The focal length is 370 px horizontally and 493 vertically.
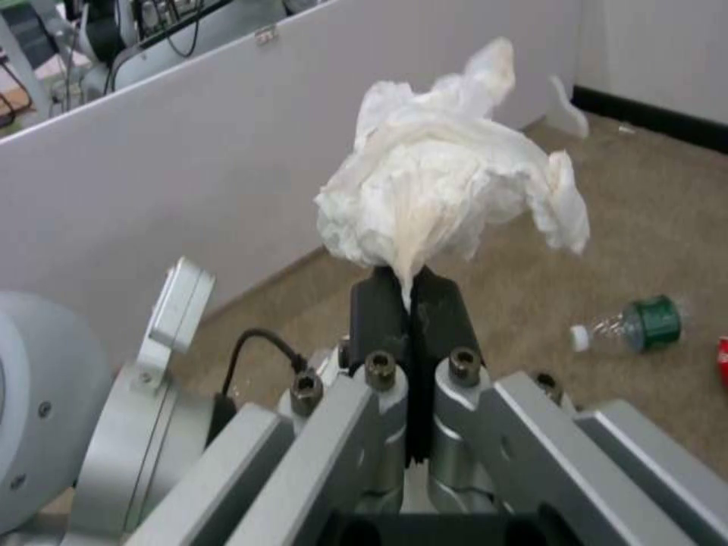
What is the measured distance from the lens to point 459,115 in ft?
0.386

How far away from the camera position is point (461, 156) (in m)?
0.110

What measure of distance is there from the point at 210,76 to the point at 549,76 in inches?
36.63

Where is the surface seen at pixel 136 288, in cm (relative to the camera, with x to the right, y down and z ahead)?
(-48.6, 2.2, 77.3)

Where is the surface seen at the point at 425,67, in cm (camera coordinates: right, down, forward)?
(14.6, -37.7, 89.0)

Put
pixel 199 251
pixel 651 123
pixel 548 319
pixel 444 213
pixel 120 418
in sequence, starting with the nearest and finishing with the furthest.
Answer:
pixel 444 213, pixel 120 418, pixel 548 319, pixel 199 251, pixel 651 123

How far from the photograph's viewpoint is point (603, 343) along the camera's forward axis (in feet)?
1.985

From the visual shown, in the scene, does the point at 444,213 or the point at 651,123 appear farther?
the point at 651,123

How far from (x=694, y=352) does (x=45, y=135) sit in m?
1.106

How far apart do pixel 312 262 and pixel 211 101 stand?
14.50 inches

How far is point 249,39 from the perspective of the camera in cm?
70.4

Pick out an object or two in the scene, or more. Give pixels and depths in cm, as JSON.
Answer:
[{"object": "green-labelled bottle", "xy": [638, 325], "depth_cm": 57.9}, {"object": "crumpled white tissue", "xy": [447, 189], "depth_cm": 10.7}]

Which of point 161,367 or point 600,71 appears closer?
point 161,367

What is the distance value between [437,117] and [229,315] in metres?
0.851

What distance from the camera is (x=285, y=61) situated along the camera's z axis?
29.37 inches

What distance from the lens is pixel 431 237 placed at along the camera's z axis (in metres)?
0.109

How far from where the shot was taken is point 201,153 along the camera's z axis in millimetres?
737

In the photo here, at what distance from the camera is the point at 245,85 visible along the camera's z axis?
0.728 metres
